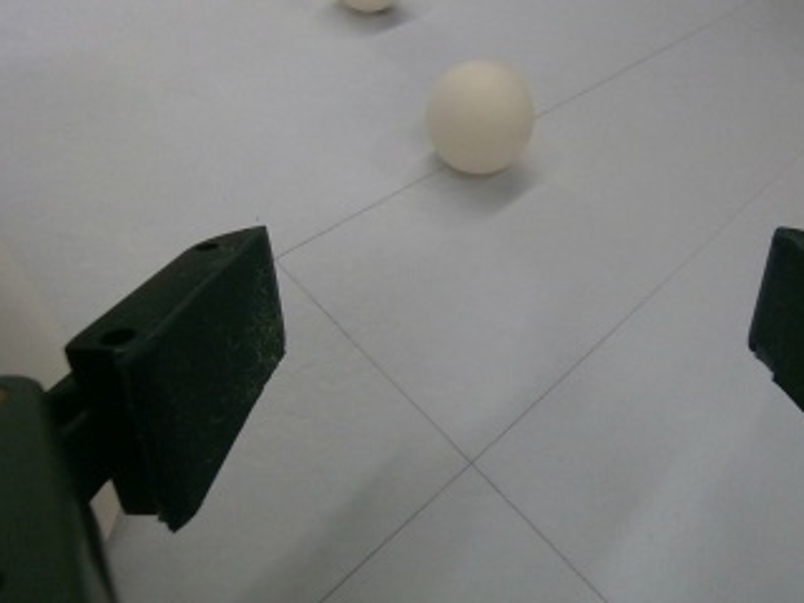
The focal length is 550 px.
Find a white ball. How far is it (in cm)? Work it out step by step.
Location: (481, 109)
Endpoints: (463, 168), (498, 63)
Apparent span = √((498 - 463)² + (168 - 63)²) = 111 px
True span ≈ 3.8 cm
Depth = focal length × true span / apparent span = 550 × 3.8 / 111 = 18.8 cm
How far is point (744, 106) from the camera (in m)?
0.27
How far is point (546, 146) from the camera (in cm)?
22.9
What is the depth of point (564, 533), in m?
0.13
